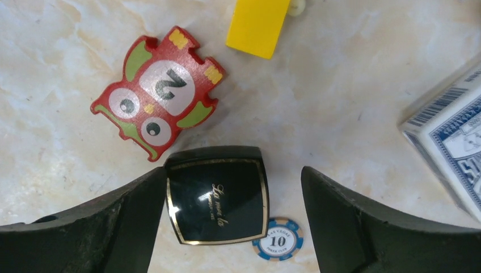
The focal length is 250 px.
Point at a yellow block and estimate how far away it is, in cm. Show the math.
Pixel: (259, 14)
Edges: (233, 15), (280, 30)
Span in the image = √((280 - 233)² + (30 - 15)²) = 49 px
Actual span ≈ 2.4 cm
Distance from the camera = focal length × actual span / span in the image = 250 × 2.4 / 49 = 12.2 cm
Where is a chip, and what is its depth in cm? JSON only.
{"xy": [276, 247], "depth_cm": 19.4}
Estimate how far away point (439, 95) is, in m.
0.15
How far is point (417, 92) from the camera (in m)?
0.16
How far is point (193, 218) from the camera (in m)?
0.15
